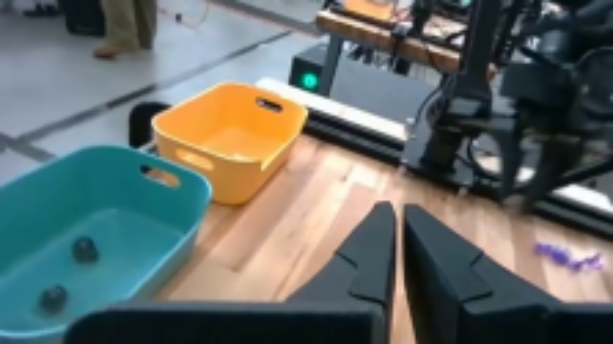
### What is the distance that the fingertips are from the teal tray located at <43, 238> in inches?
16.2 inches

